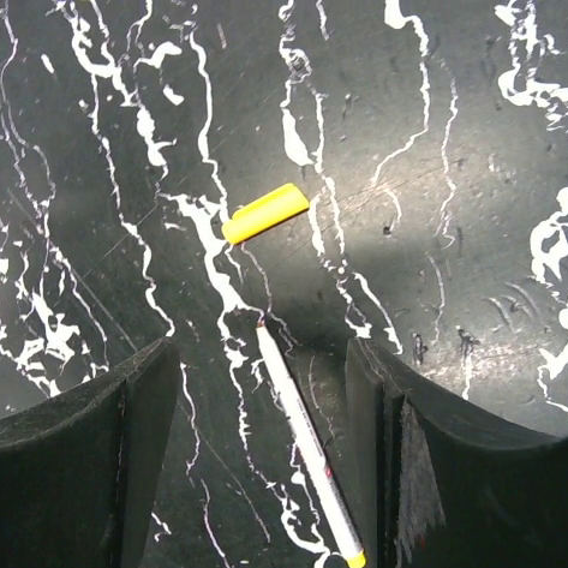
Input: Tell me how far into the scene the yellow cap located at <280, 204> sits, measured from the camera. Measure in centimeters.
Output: About 21.7 centimeters from the camera.
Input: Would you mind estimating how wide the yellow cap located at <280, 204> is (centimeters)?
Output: Roughly 1.4 centimeters.
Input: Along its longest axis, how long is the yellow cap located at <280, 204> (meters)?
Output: 0.042 meters or so.
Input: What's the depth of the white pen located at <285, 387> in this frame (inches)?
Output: Roughly 9.0 inches.
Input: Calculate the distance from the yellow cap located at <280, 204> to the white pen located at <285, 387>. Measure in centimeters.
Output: Looks like 8.7 centimeters.
